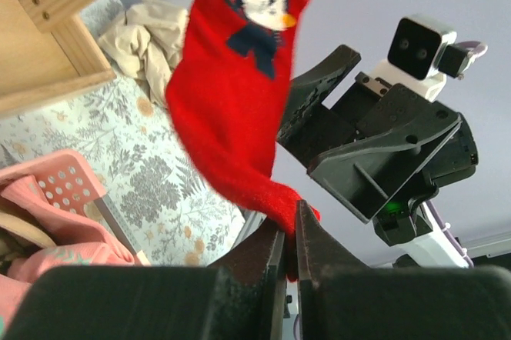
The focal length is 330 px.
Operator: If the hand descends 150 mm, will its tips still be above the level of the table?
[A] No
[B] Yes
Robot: B
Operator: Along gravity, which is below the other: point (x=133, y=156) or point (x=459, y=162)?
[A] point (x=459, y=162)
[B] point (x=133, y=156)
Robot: B
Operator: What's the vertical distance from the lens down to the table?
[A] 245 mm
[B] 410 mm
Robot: B
